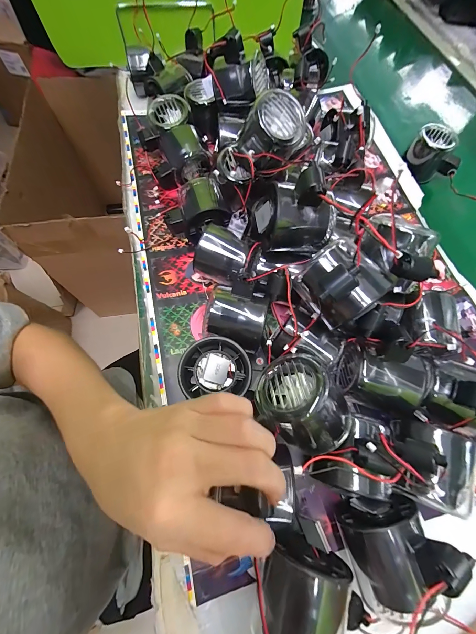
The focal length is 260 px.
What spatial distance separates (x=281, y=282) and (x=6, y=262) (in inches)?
52.97

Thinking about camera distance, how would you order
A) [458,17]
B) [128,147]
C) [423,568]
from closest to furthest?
[423,568] < [128,147] < [458,17]

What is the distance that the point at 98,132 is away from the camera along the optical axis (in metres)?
1.03

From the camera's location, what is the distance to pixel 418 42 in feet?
2.03

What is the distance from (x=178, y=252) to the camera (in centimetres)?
31.2

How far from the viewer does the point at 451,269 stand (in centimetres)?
31.7

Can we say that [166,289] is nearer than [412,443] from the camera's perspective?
No

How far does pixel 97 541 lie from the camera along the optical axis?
0.823 feet

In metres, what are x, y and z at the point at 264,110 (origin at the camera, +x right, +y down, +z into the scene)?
(0.025, -0.194, 0.243)

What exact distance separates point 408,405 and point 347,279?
13.1cm

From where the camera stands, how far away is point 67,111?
3.160ft

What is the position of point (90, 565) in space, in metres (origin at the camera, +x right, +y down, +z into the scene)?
(-0.134, 0.226, 0.236)

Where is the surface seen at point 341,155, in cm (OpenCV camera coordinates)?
(11.6, -18.2, 29.1)

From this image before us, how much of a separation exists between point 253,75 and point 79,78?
91.3 cm

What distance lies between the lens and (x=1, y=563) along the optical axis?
16.1 cm

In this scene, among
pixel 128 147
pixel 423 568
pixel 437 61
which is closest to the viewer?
pixel 423 568

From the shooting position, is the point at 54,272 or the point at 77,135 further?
the point at 77,135

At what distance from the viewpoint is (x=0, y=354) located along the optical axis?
9.22 inches

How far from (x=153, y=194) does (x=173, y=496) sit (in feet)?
1.13

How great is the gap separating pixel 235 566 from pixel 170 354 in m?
0.18

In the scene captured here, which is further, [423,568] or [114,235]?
[114,235]

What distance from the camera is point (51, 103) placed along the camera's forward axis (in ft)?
3.12

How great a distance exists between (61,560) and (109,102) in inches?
47.97
